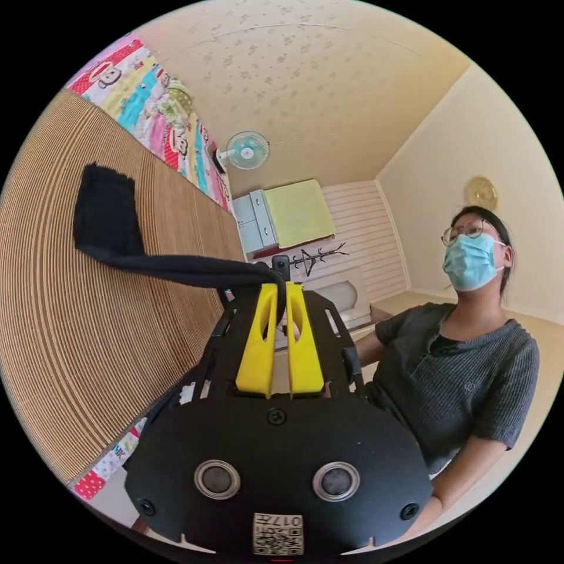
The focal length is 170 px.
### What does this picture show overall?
A fisheye view of a bedroom shows a gripper with a strip of dark fabric at its jaws, above a bed with a striped mat, while a person stands to the right.

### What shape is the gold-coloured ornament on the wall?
It is round.

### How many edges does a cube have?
Twelve edges

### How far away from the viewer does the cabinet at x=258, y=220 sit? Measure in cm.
approximately 209.2 centimetres

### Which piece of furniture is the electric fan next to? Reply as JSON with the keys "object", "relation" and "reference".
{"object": "electric fan", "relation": "next to", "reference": "bed"}

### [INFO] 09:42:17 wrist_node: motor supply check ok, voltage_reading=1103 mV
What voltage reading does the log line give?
The log line gives a voltage reading of 1103 mV.

